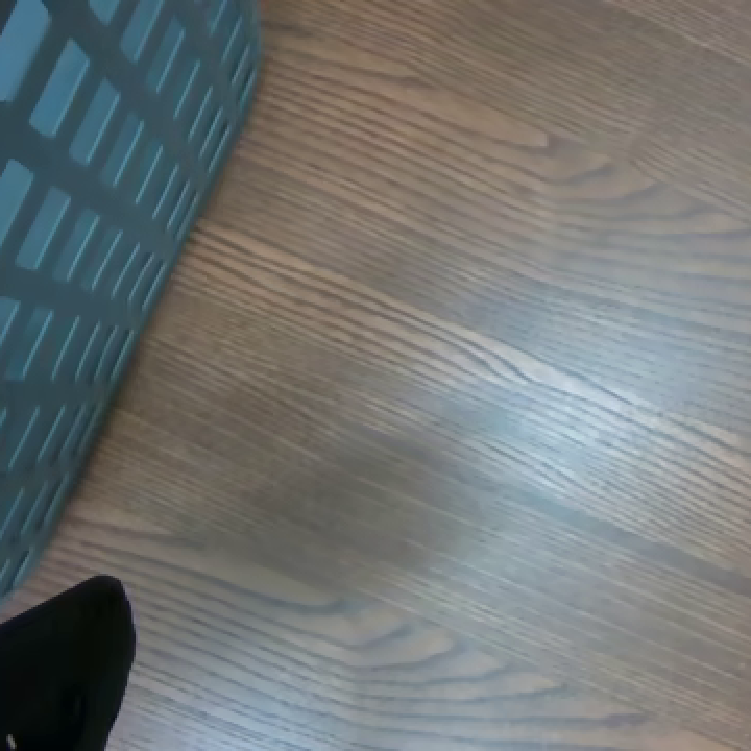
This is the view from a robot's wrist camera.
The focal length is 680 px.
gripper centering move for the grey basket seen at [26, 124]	12 cm to the left and 5 cm up
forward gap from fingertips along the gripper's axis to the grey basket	12 cm
